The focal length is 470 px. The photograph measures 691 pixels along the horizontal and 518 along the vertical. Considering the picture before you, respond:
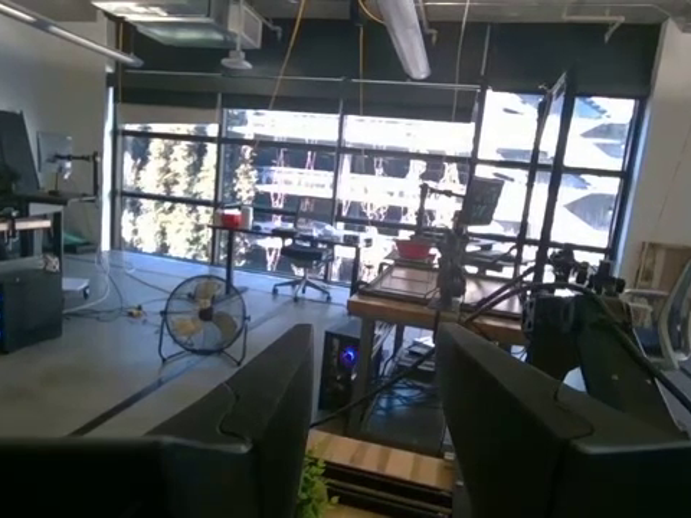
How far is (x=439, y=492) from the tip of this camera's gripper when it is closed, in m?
0.75

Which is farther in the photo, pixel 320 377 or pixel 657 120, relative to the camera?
pixel 657 120

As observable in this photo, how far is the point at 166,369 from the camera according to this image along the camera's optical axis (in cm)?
297.0

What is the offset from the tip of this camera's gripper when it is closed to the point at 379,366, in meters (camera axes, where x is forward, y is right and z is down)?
(2.503, 0.179, 0.581)

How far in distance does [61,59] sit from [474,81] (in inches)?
160.90

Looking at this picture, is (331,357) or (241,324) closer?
(331,357)

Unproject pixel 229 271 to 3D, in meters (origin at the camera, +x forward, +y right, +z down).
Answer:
(4.467, -1.115, 0.118)

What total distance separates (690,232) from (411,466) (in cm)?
427.1

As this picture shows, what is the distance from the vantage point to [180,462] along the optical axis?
0.115 feet

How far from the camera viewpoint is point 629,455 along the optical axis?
4.8cm

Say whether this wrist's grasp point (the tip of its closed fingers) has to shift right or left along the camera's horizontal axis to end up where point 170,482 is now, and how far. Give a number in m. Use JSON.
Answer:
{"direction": "left", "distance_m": 0.022}

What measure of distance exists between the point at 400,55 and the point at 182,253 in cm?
307.0

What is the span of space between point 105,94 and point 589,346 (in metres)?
5.77

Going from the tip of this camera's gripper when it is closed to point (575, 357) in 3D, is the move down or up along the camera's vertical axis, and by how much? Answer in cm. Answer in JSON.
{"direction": "down", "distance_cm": 8.7}

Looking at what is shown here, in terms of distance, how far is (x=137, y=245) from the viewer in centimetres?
528.4

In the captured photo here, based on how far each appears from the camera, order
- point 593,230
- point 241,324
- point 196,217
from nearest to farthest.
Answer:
1. point 241,324
2. point 593,230
3. point 196,217

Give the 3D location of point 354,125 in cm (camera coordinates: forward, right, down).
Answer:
(462.5, 9.0, -131.6)

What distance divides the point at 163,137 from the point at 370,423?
4.04m

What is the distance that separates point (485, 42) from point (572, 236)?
199.3 centimetres

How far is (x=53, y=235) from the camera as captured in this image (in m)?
3.48

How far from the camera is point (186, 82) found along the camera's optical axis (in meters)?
5.01

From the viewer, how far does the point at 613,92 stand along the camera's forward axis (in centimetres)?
412.6

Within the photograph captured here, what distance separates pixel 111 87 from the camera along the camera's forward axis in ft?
16.71

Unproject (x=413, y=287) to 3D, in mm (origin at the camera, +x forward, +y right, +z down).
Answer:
(2272, 330, 137)

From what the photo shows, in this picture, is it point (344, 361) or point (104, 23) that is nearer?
point (344, 361)

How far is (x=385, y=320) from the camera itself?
6.389 feet

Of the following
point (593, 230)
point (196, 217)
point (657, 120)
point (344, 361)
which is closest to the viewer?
point (344, 361)
